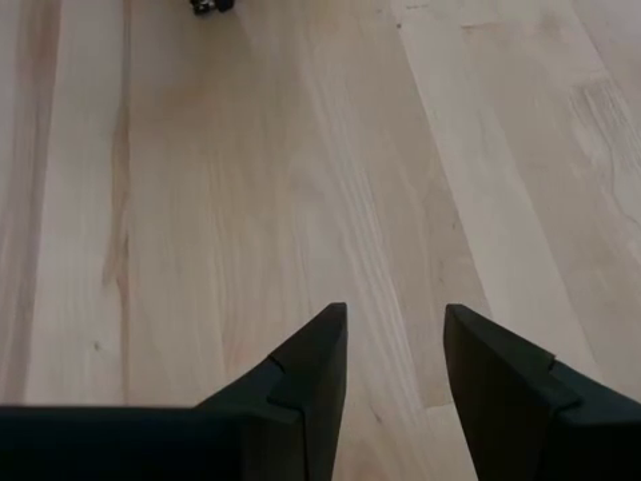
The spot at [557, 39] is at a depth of 310 mm.
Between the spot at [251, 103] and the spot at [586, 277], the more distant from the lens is the spot at [251, 103].
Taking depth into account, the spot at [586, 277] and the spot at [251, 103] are 234 mm apart.
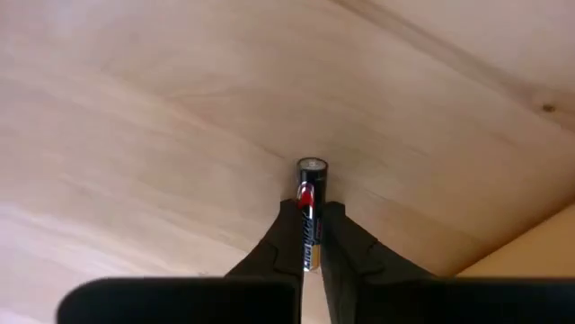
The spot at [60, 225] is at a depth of 104 mm.
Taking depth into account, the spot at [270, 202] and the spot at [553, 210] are 87 mm apart.
